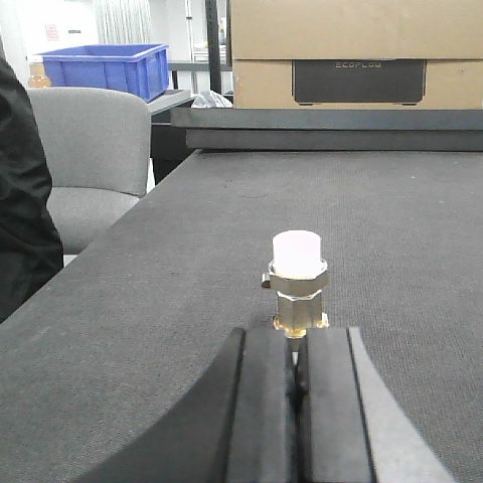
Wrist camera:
> What's the grasp width for the cream-white round valve near (296,247)?
around 1.2 inches
> From where this photo was taken, how far away is the cream-white round valve near (296,247)?
around 12.8 inches
